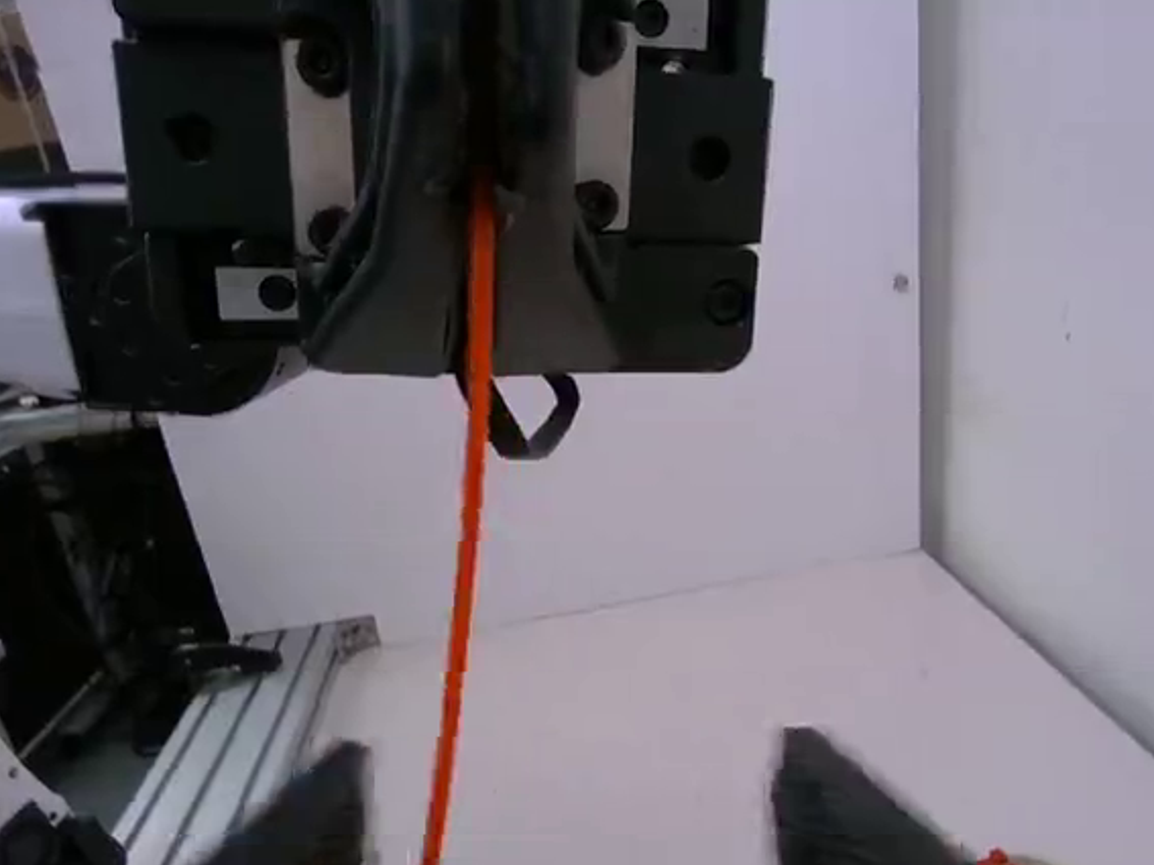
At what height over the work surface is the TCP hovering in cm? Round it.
39 centimetres
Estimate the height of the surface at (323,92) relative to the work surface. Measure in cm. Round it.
47 centimetres
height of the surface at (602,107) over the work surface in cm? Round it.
46 centimetres
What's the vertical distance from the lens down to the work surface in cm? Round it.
45 centimetres
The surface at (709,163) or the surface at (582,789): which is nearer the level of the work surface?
the surface at (582,789)
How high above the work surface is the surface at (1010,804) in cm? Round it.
0 centimetres
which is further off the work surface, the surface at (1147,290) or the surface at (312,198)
the surface at (312,198)
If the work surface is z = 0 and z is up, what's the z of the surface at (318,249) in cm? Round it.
45 centimetres
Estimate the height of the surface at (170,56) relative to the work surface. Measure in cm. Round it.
48 centimetres
